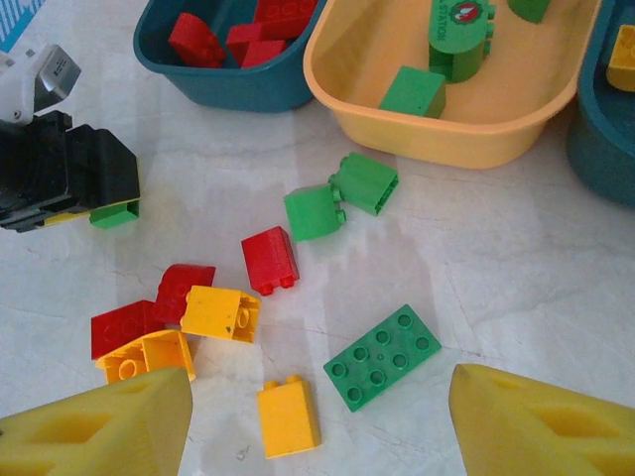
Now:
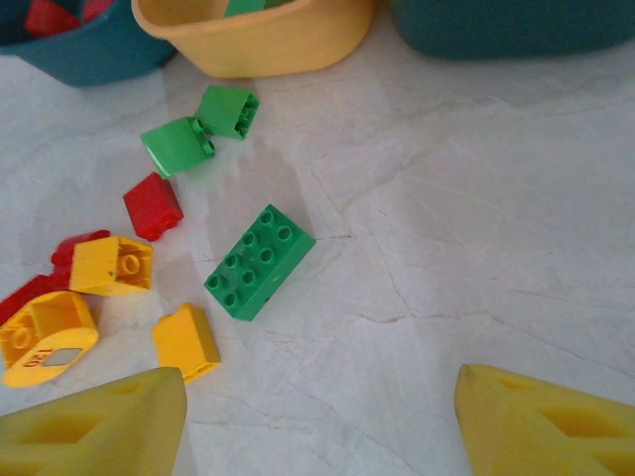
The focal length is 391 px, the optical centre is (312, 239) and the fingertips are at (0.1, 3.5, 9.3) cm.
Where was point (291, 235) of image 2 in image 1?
[429, 347]
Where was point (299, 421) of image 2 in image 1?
out of view
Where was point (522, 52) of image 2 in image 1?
out of view
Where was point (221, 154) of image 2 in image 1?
[350, 224]
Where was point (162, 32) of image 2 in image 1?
[331, 103]
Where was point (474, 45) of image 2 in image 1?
out of view
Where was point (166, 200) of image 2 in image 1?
[288, 261]
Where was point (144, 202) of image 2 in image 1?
[264, 256]
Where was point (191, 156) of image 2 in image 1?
[328, 226]
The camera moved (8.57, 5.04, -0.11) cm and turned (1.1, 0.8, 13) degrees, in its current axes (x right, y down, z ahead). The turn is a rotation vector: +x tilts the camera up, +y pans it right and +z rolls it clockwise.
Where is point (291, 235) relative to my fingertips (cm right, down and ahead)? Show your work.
In image 1: (429, 347)
Lens distortion: small
Without the rotation = (429, 347) rotated by (-1.1, -0.8, -13) degrees = (446, 326)
Disparity in x = 446 − 291 = 155 px
Pixels from centre = 446 − 312 = 134 px
Depth = (focal length × move right − pixels from centre × move ahead) ÷ disparity = (391 × 8.57 − 134 × (-0.11)) ÷ 155 = (3350.87 − (-14.74)) ÷ 155 = 3365.61 ÷ 155 = 21.7 cm
Right of the camera = (x − centre x) × depth ÷ focal length = (291 − 312) × 21.7 ÷ 391 = -1.2 cm
Down from the camera = (y − centre y) × depth ÷ focal length = (235 − 239) × 21.7 ÷ 391 = -0.2 cm
Offset = (right, down, depth) − fingertips = (-1.2, -0.2, 21.7) − (0.1, 3.5, 9.3) = (-1.3, -3.7, 12.4) cm
Between the fingers? no
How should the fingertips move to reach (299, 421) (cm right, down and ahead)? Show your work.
In image 1: out of view, so can't triangulate
Estimated depth ≈ 20.9 cm
Right of the camera = (x − centre x) × depth ÷ focal length = (299 − 312) × 20.9 ÷ 391 = -0.7 cm
Down from the camera = (y − centre y) × depth ÷ focal length = (421 − 239) × 20.9 ÷ 391 = 9.7 cm
Offset = (right, down, depth) − fingertips = (-0.7, 9.7, 20.9) − (0.1, 3.5, 9.3) = (-0.8, 6.2, 11.6) cm
Between the fingers? no
